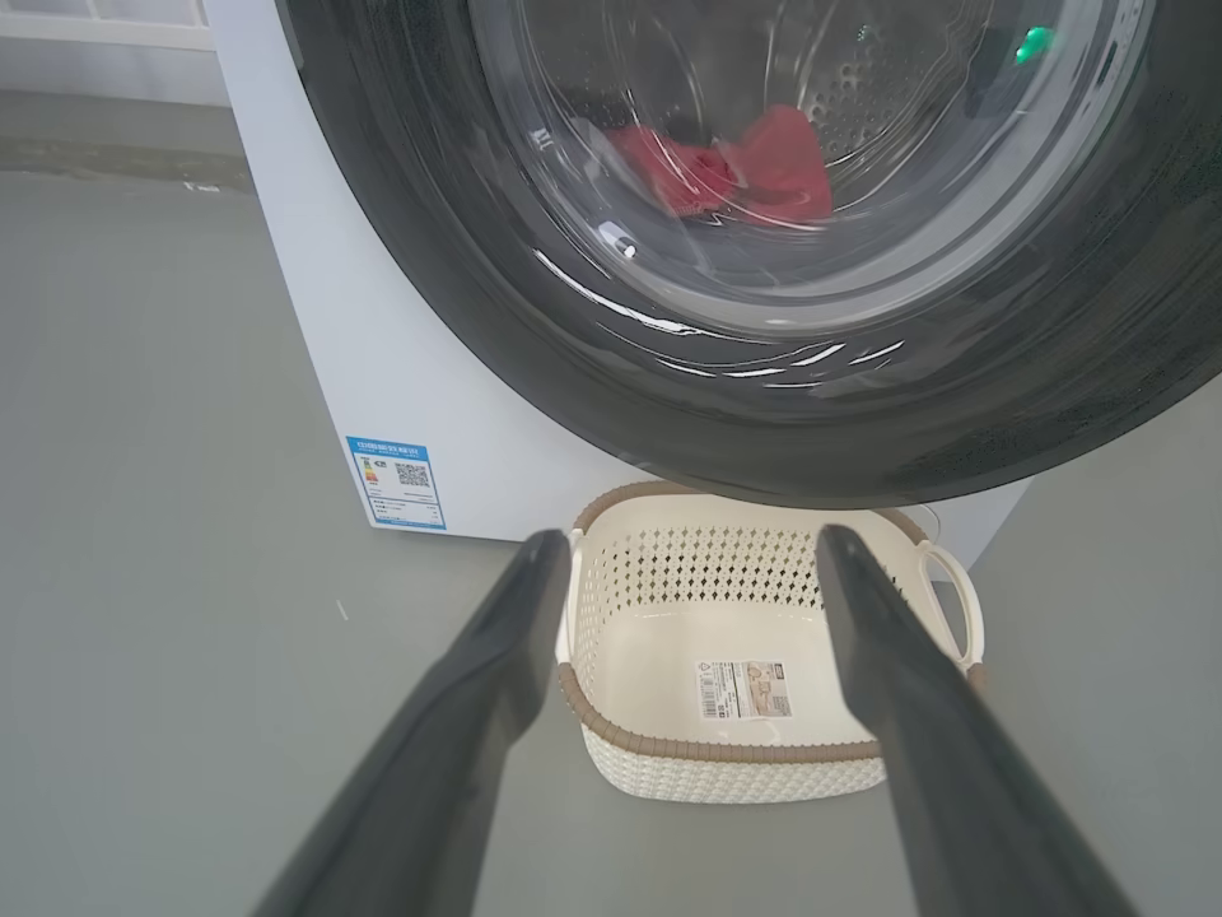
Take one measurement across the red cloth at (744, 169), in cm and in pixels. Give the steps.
Physical size ~ 12.8 cm
Edge pixels: (647, 184), (823, 158)
Size in pixels = sqrt((823 - 647)**2 + (184 - 158)**2) = 178 px
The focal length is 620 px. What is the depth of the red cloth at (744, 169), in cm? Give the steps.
Depth = focal length * physical size / size in pixels = 620 * 12.8 / 178 = 44.6 cm
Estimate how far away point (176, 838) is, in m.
0.419
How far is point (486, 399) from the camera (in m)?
0.488
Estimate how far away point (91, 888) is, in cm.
39.0
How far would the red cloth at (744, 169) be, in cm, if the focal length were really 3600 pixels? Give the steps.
Depth = focal length * physical size / size in pixels = 3600 * 12.8 / 178 = 258.9 cm
